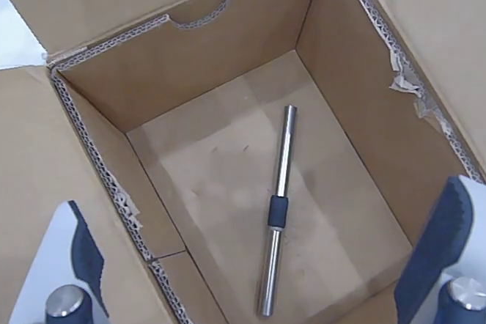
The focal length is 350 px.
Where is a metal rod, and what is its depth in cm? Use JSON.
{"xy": [278, 203], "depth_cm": 36.9}
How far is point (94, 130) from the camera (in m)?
0.248
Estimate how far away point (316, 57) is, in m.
0.376
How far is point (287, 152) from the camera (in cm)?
38.3
